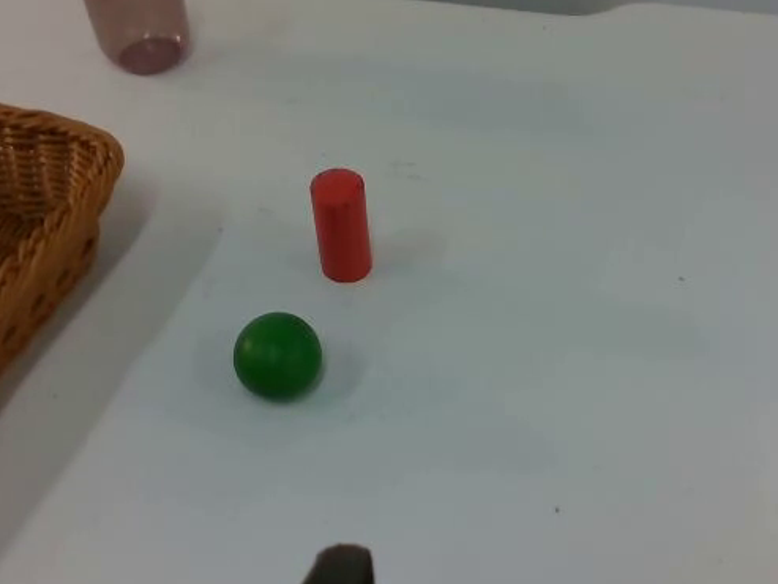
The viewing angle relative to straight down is 44°.
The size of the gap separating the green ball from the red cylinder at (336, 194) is 0.06 m.
